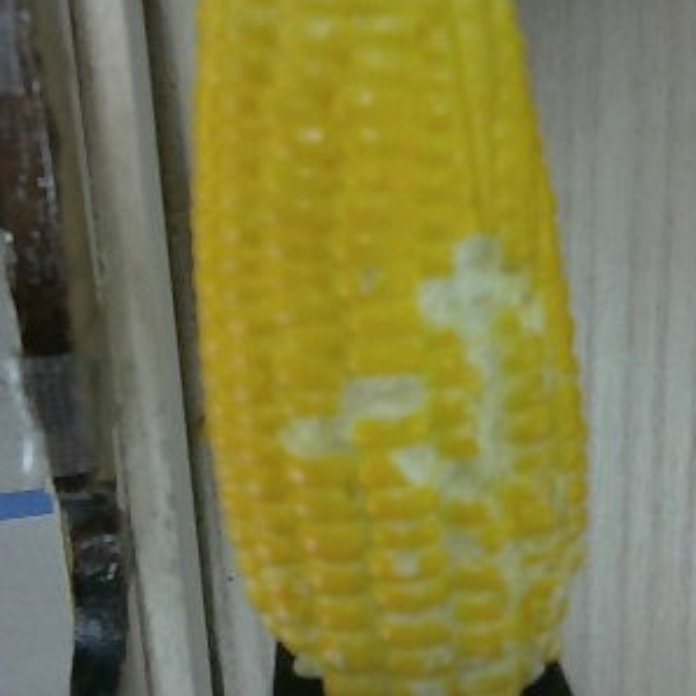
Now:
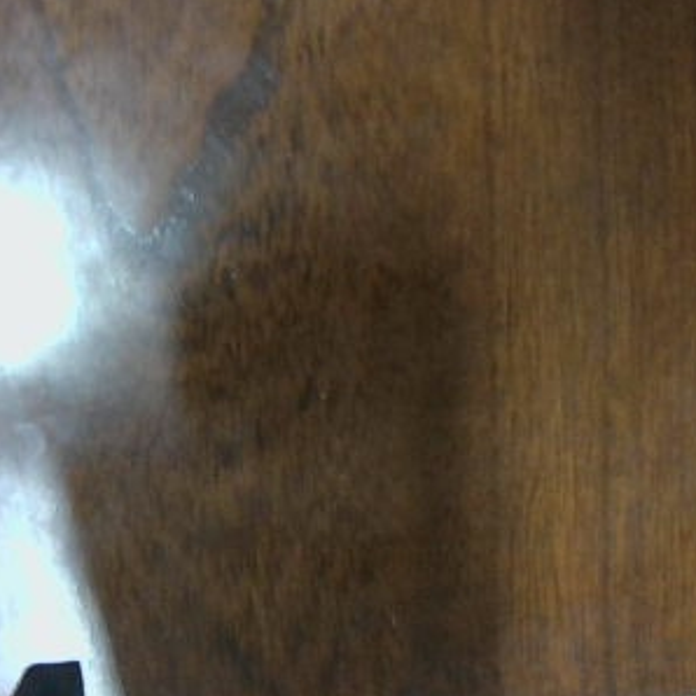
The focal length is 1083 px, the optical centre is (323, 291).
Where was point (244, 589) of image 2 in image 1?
out of view
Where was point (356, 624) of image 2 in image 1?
out of view
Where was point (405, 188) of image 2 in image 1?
out of view
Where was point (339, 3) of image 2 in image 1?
out of view
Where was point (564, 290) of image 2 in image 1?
out of view
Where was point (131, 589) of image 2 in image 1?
out of view
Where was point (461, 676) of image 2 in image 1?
out of view
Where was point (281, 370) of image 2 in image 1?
out of view
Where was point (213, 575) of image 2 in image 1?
out of view
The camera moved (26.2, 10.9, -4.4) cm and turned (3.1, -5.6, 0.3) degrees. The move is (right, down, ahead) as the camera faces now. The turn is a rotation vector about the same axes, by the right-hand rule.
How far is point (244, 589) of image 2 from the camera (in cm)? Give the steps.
In image 1: out of view, so can't triangulate
Depth by eye: about 23.8 cm
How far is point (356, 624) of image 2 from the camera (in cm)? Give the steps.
In image 1: out of view, so can't triangulate
Depth by eye: about 24.1 cm
